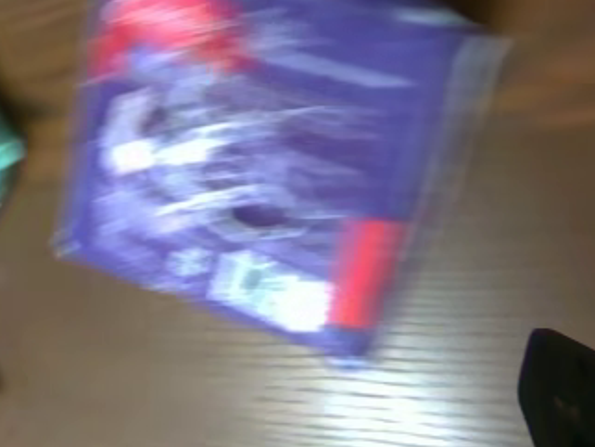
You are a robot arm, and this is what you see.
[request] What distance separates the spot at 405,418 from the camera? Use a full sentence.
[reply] From the viewpoint of this photo, the spot at 405,418 is 26.0 centimetres away.
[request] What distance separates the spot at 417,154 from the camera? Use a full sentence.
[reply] From the viewpoint of this photo, the spot at 417,154 is 18.8 centimetres away.
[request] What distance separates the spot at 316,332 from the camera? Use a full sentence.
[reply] From the viewpoint of this photo, the spot at 316,332 is 19.8 centimetres away.
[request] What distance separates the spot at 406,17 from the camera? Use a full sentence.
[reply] From the viewpoint of this photo, the spot at 406,17 is 17.9 centimetres away.
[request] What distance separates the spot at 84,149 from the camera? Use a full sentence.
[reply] From the viewpoint of this photo, the spot at 84,149 is 20.8 centimetres away.
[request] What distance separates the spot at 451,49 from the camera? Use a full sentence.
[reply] From the viewpoint of this photo, the spot at 451,49 is 18.0 centimetres away.
